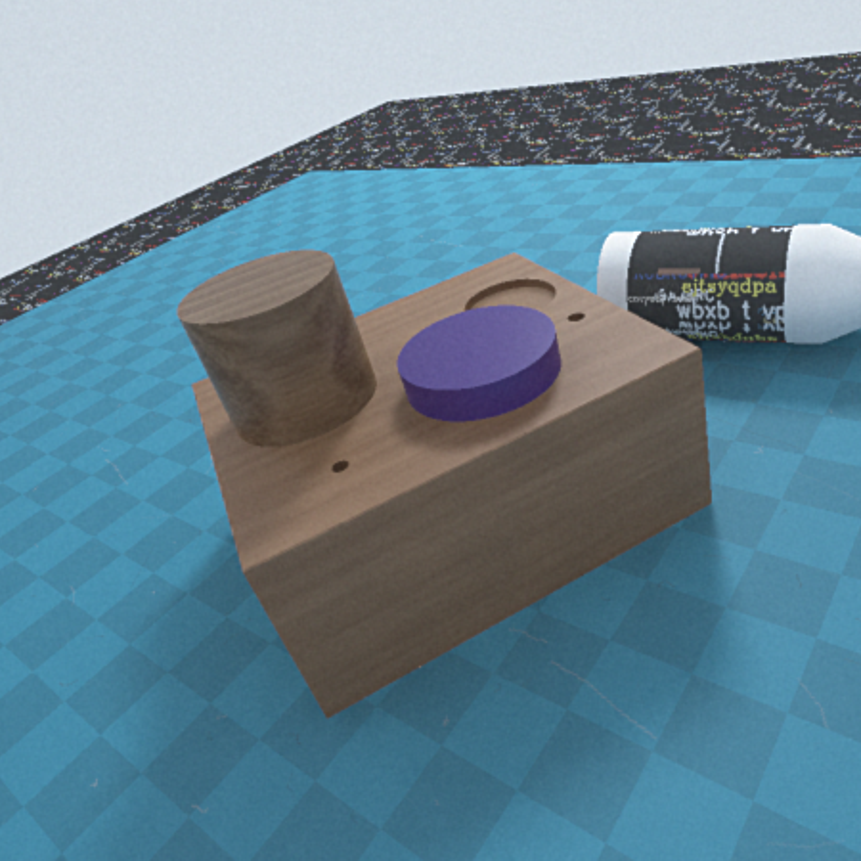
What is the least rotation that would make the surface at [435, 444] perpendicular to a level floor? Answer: ~90°
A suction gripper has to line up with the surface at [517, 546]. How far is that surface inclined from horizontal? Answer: ~90°
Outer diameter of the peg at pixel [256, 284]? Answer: ~0.05 m
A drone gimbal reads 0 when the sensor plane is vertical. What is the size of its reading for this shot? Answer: ~33°
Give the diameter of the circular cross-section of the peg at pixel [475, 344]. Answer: ~0.05 m
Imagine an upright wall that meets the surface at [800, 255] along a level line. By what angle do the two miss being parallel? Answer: ~55°
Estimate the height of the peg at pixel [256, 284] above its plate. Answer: ~0.05 m
